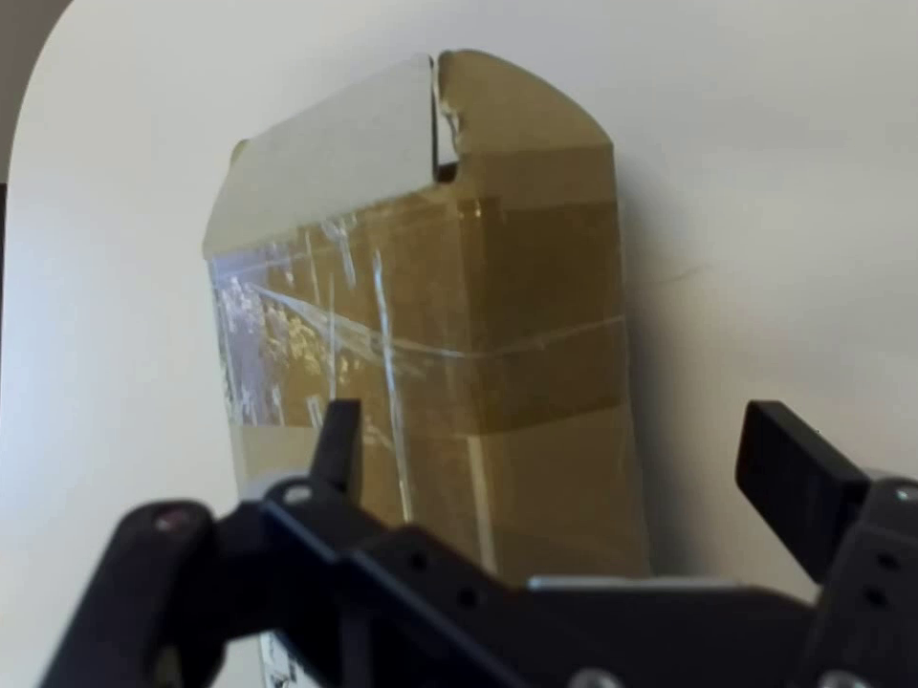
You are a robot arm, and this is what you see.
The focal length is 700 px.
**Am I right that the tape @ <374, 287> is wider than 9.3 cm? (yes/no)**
no

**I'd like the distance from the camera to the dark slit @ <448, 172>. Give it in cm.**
Close to 17.1 cm.

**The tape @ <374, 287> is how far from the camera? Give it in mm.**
Looks like 181 mm.

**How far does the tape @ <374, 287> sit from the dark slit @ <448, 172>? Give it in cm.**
Around 3.4 cm, point to point.

